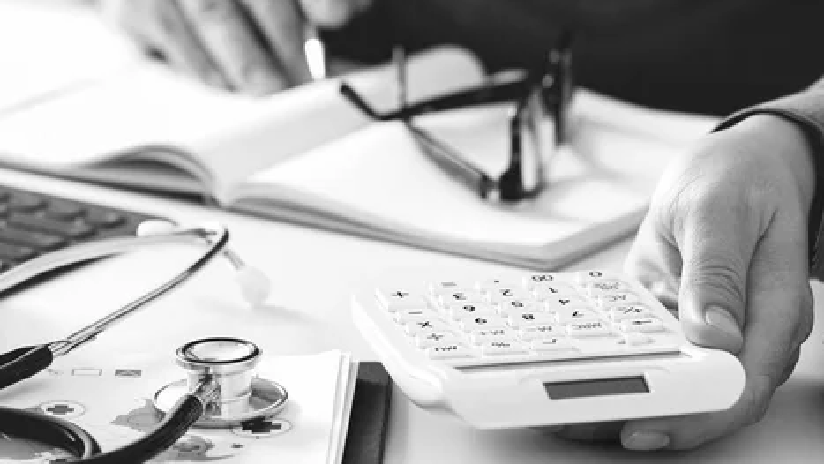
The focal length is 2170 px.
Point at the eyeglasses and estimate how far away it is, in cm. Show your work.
Position in the image: (523, 122)
Endpoints: (343, 96), (569, 120)
Apparent size = sqrt((569 - 343)^2 + (120 - 96)^2) = 227 px
True size: about 11.0 cm
Distance from the camera = focal length * true size / apparent size = 2170 * 11.0 / 227 = 105.2 cm
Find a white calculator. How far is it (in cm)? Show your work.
Position in the image: (544, 351)
Endpoints: (357, 323), (741, 373)
Apparent size = sqrt((741 - 357)^2 + (373 - 323)^2) = 387 px
True size: about 13.1 cm
Distance from the camera = focal length * true size / apparent size = 2170 * 13.1 / 387 = 73.5 cm
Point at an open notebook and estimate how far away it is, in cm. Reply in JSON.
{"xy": [343, 159], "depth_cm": 98.3}
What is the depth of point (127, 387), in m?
0.753
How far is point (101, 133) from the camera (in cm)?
102.4
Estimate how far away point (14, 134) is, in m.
1.026
